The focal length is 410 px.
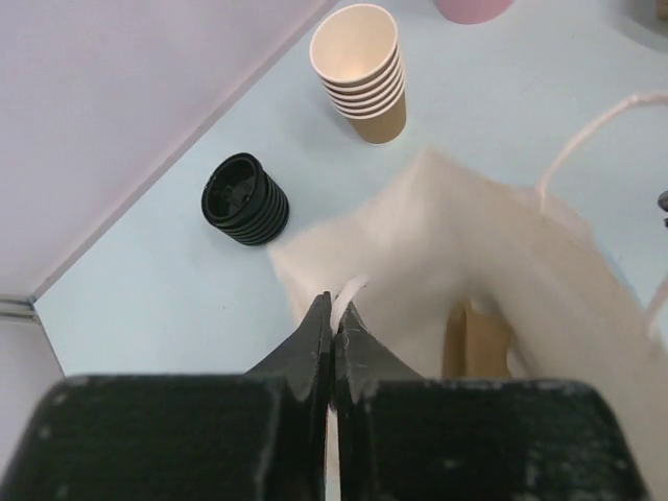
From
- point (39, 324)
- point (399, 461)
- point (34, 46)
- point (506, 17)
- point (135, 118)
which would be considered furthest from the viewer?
point (39, 324)

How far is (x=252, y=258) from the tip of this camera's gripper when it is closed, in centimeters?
40.7

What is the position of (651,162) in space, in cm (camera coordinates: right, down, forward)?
(33.0, -9.6, 42.4)

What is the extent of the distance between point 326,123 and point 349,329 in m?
0.495

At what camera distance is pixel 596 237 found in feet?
1.384

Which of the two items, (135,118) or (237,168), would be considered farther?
(135,118)

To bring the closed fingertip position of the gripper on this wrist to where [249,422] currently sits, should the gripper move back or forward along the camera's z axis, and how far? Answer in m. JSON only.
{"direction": "back", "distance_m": 0.117}

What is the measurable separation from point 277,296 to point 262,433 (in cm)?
48.9

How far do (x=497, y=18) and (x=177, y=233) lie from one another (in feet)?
1.709

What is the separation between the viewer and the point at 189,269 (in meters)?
0.567

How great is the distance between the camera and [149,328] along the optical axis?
0.563m

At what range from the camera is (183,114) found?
610mm

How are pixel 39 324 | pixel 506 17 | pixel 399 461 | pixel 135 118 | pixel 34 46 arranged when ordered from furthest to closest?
pixel 39 324, pixel 135 118, pixel 506 17, pixel 34 46, pixel 399 461

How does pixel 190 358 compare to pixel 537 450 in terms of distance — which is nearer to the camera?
pixel 537 450

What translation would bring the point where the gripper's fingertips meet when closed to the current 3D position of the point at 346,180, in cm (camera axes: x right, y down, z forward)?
(1.3, -11.3, 37.7)

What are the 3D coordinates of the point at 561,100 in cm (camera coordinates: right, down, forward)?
(25.9, -17.8, 46.9)

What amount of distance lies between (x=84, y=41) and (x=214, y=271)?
308 mm

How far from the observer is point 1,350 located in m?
0.585

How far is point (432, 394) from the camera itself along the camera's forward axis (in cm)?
3.3

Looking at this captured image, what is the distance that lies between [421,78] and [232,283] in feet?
1.201

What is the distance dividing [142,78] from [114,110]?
56mm

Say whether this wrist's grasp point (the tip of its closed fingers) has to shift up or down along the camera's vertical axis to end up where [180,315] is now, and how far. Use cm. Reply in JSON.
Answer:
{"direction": "down", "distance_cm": 6.6}

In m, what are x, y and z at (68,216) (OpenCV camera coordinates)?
(-0.404, -0.056, 0.606)

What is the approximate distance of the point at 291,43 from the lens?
0.625m

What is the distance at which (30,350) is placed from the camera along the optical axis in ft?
2.032

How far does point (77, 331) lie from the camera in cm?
60.1

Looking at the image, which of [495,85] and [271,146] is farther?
[271,146]
